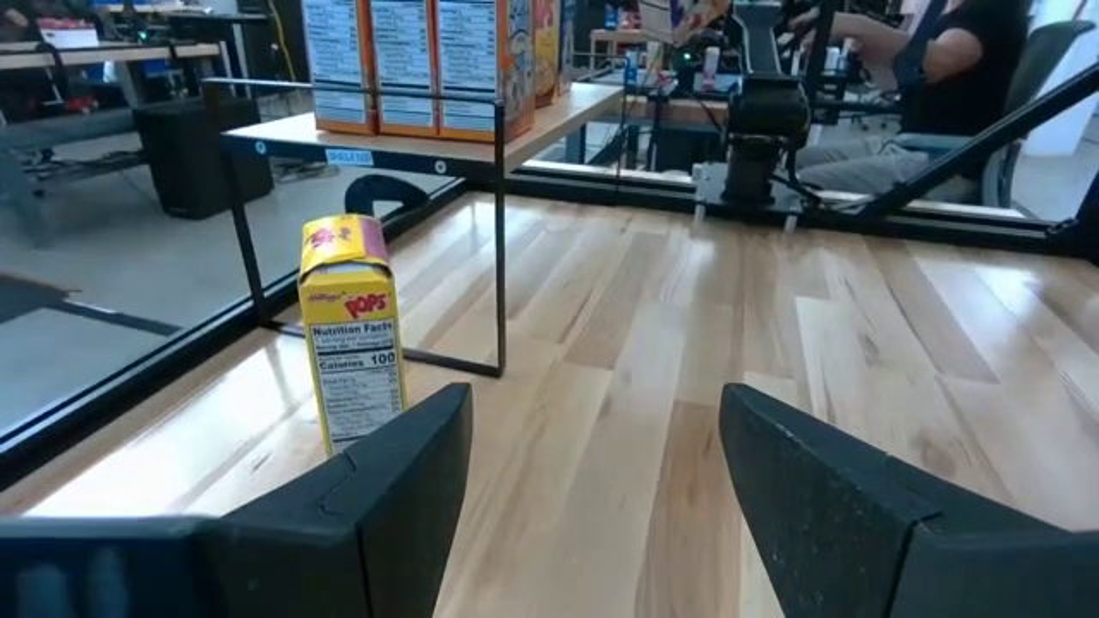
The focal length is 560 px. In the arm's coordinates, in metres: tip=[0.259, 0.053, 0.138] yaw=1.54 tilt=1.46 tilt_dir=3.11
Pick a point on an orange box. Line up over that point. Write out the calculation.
Orange box: at (483, 26)
Where the gripper would land: below the image
Error right in the image ≈ -0.052 m
Error up in the image ≈ 0.270 m
Image right, in the arm's axes = (cos(yaw), sin(yaw)) = (cos(1.54), sin(1.54)) = (0.031, 1.000)
Image up, in the arm's axes = (-sin(yaw), cos(yaw)) = (-1.000, 0.031)
Move = error right × image right + error up × image up = -0.052 × (0.031, 1.000) + 0.270 × (-1.000, 0.031) = (-0.272, -0.044) m
Goal = tip + move = (0.259, 0.053) + (-0.272, -0.044) = (-0.013, 0.009) m
Distance to move = √((-0.272)² + (-0.044)²) = 0.276 m
Lined up before moving (within 0.02 m)? 0.276 ≥ 0.02, so no
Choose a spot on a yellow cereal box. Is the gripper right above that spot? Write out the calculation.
Yellow cereal box: at (346, 280)
Where the gripper would land: below the image
Error right in the image ≈ -0.099 m
Error up in the image ≈ 0.130 m
Image right, in the arm's axes = (cos(yaw), sin(yaw)) = (cos(1.54), sin(1.54)) = (0.031, 1.000)
Image up, in the arm's axes = (-sin(yaw), cos(yaw)) = (-1.000, 0.031)
Move = error right × image right + error up × image up = -0.099 × (0.031, 1.000) + 0.130 × (-1.000, 0.031) = (-0.133, -0.095) m
Goal = tip + move = (0.259, 0.053) + (-0.133, -0.095) = (0.126, -0.042) m
Distance to move = √((-0.133)² + (-0.095)²) = 0.163 m
Lined up (within 0.02 m)? 0.163 ≥ 0.02, so no
